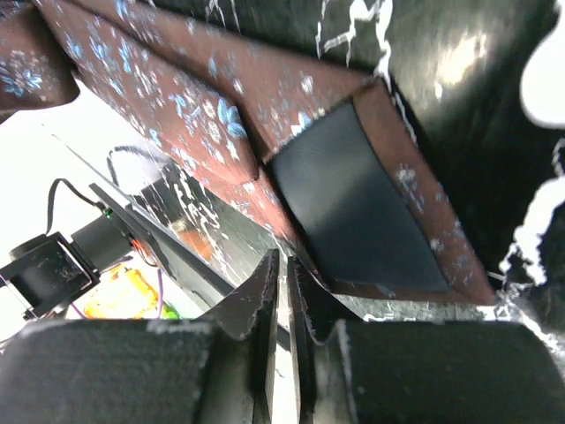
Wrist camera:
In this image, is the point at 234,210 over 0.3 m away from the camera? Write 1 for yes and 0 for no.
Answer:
0
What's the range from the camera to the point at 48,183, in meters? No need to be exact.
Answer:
Approx. 0.66 m.
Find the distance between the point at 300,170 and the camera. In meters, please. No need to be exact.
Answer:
Approx. 0.10 m.
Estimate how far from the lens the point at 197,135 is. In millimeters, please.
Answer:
Approx. 125 mm.
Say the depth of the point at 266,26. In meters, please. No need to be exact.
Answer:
Approx. 0.08 m.
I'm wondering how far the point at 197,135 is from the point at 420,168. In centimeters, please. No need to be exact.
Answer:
Approx. 8 cm.
